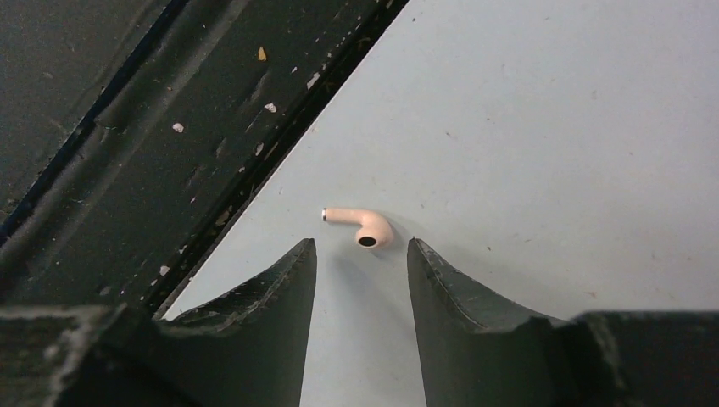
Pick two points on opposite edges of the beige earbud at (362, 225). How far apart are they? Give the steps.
Actual span: about 2.8 cm
Edge pixels: (337, 207), (388, 243)
Span in the image = sqrt((388 - 337)^2 + (243 - 207)^2) = 62 px
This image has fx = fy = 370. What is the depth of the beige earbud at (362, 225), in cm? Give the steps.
Depth = focal length * actual span / span in the image = 370 * 2.8 / 62 = 16.7 cm
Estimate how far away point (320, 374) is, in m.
0.173
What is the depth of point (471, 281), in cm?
9.9
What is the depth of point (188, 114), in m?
0.147
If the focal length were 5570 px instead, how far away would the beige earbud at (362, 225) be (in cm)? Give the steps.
Depth = focal length * actual span / span in the image = 5570 * 2.8 / 62 = 251.5 cm
